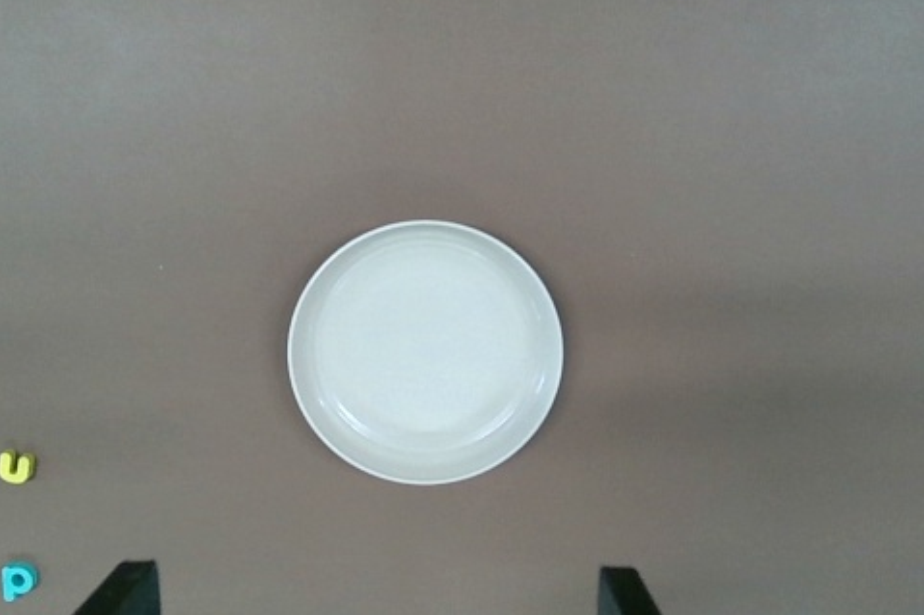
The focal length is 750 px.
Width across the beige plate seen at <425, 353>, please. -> 202 millimeters wide.
